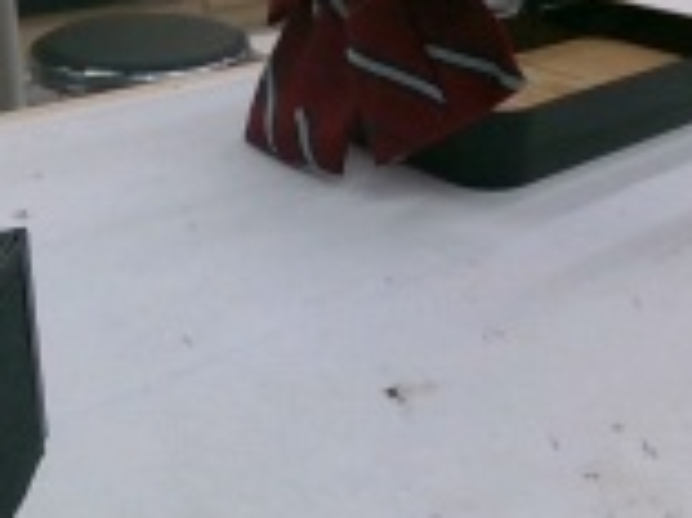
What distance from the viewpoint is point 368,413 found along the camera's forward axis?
8.98 inches

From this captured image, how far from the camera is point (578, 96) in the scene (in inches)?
13.99

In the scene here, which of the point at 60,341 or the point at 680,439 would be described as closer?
the point at 680,439

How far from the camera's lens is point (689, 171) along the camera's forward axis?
372 millimetres

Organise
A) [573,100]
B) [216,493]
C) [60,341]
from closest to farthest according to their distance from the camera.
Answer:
1. [216,493]
2. [60,341]
3. [573,100]

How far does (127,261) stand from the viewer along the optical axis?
294 mm

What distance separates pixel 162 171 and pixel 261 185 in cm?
3.9

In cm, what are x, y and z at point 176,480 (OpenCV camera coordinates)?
(-3.6, 4.7, 20.5)

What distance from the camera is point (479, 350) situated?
253mm

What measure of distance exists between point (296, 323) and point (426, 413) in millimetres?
50

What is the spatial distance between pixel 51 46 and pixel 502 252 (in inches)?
46.10

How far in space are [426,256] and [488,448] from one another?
0.095 m

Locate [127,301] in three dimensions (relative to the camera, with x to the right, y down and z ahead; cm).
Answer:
(-6.2, 1.2, 27.2)

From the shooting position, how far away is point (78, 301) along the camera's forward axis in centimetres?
27.1

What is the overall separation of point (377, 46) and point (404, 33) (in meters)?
0.011

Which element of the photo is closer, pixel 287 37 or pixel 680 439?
pixel 680 439

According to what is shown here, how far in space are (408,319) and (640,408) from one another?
6.6cm

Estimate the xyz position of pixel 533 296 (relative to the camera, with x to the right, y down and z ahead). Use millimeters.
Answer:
(54, 11, 280)

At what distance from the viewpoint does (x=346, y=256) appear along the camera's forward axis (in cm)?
30.0

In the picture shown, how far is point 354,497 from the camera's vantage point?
0.662ft

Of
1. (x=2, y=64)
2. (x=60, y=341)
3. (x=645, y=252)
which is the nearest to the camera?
(x=60, y=341)

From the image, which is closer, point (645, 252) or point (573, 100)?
point (645, 252)

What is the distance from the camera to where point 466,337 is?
25.9 cm
